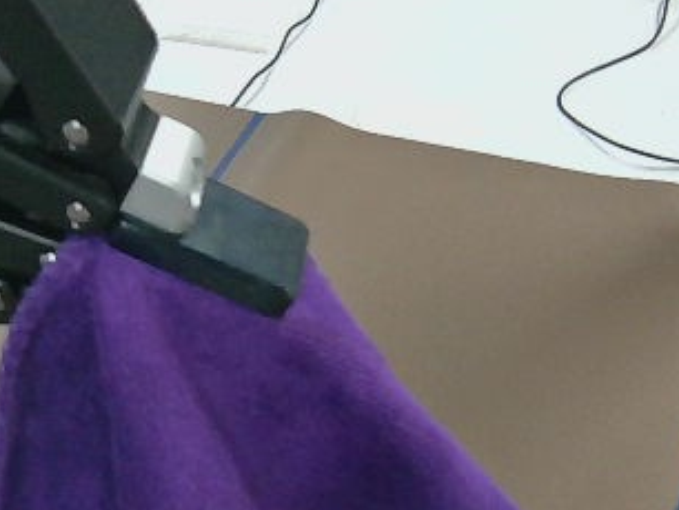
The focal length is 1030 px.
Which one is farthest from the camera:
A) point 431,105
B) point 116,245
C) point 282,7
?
point 282,7

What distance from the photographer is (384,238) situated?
29.12 inches

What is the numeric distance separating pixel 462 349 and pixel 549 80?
1.323 ft

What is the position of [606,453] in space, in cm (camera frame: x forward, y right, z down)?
(59.8, 15.1, 11.3)

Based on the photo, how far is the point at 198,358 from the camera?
217mm

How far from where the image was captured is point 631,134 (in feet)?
2.990

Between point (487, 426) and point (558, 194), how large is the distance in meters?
0.197

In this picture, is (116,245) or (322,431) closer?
(116,245)

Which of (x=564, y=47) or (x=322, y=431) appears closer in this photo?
(x=322, y=431)

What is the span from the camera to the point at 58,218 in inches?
7.27

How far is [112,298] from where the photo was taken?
0.653ft

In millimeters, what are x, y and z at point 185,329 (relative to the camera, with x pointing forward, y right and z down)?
(211, -32, 15)

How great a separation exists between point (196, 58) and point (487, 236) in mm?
504

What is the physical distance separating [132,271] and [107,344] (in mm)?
17

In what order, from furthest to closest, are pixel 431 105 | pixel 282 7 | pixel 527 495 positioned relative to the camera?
pixel 282 7 > pixel 431 105 > pixel 527 495

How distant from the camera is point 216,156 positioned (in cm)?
83.2

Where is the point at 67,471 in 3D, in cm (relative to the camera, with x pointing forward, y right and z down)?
(22.9, -6.1, 4.9)

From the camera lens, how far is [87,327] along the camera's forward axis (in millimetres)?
204

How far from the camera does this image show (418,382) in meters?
0.655

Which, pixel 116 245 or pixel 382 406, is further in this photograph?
pixel 382 406

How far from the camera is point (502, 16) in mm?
1055

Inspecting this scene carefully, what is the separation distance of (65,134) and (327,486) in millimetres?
115

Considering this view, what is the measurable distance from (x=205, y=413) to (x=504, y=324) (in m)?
0.465
